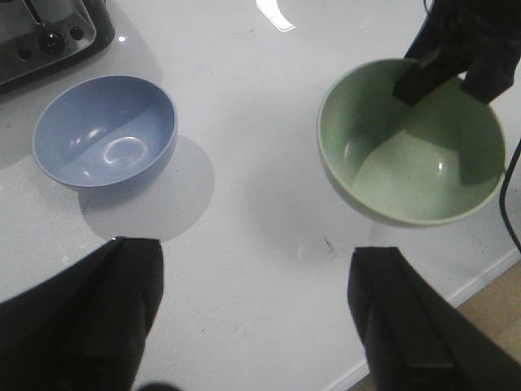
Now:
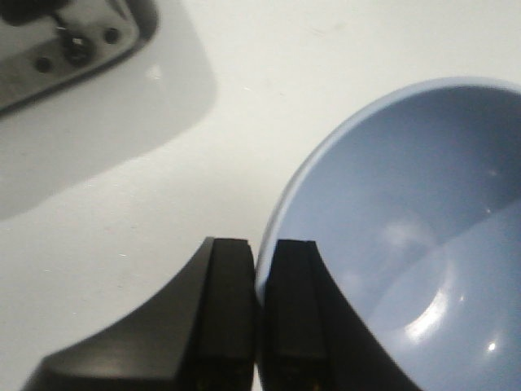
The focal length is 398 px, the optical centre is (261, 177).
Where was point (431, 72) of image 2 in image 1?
[322, 50]
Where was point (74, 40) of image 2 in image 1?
[47, 35]
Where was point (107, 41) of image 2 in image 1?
[73, 37]
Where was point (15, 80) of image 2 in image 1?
[2, 65]
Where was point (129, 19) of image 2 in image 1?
[90, 20]
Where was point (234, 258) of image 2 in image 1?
on the gripper
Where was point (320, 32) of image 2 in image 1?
[238, 34]
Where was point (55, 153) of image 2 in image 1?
[29, 123]
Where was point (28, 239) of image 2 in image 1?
[0, 184]
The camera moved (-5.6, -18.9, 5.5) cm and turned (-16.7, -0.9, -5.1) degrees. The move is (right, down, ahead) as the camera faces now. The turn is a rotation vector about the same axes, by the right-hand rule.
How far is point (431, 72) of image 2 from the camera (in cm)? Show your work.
Match in image 1: (322, 50)
Lens distortion: small
With the camera's turn undone = (322, 50) rotated by (16.7, 0.9, 5.1) degrees = (357, -88)
Parallax in y = -88 - 72 = -160 px
Pixels from centre = -88 - 177 = -265 px
Depth = (focal length * move down - pixels from centre * move ahead) / parallax = (398 * (-18.9) - (-265) * 5.5) / (-160) = (-7522.2 - (-1457.5)) / (-160) = -6064.7 / (-160) = 37.9 cm
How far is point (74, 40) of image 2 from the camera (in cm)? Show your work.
Match in image 1: (47, 35)
Lens distortion: small
With the camera's turn undone = (47, 35) rotated by (16.7, 0.9, 5.1) degrees = (39, -137)
Parallax in y = -137 - 40 = -177 px
Pixels from centre = -137 - 177 = -314 px
Depth = (focal length * move down - pixels from centre * move ahead) / parallax = (398 * (-18.9) - (-314) * 5.5) / (-177) = (-7522.2 - (-1727)) / (-177) = -5795.2 / (-177) = 32.7 cm
